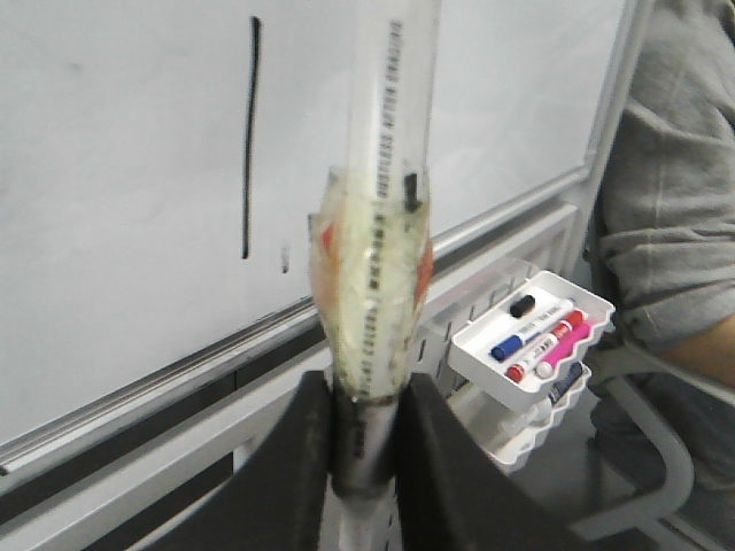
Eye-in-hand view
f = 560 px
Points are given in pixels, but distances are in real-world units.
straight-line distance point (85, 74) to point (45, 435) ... 5.4 in
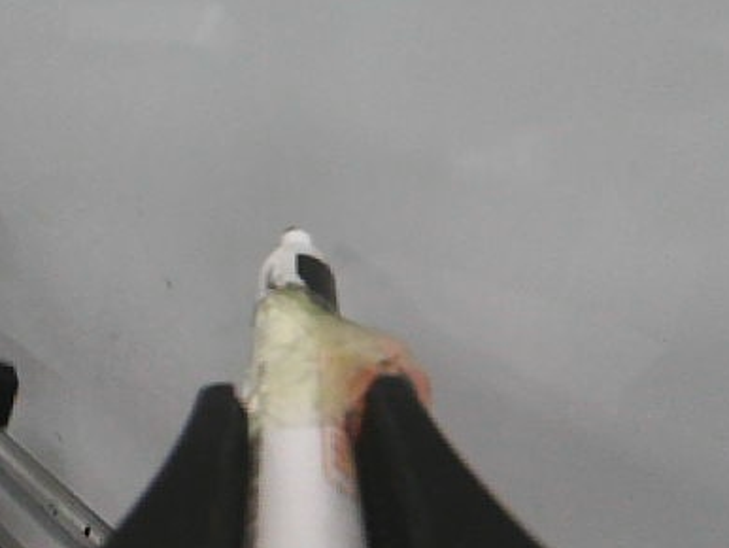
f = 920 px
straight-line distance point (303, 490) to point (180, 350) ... 7.9 in
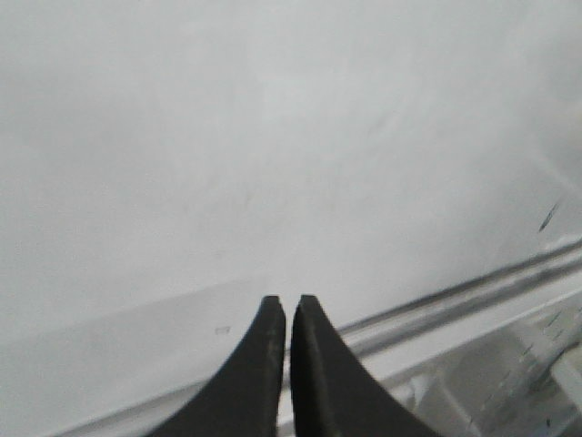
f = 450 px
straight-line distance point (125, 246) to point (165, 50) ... 2.0 in
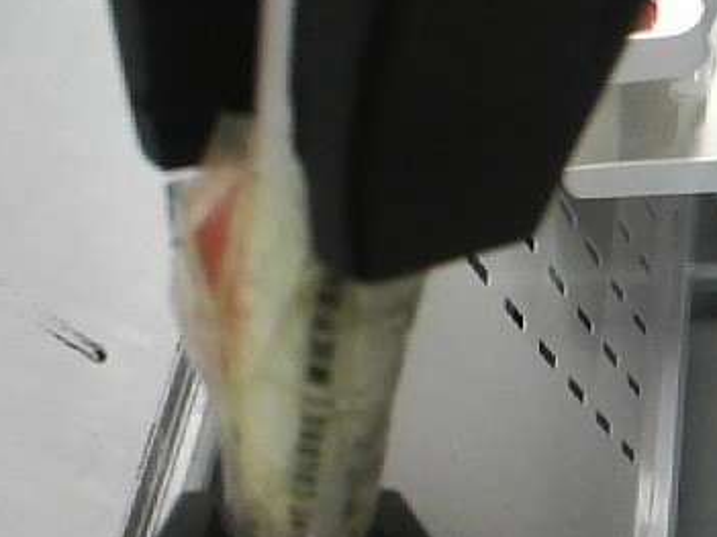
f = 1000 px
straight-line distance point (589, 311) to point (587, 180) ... 3.0 in
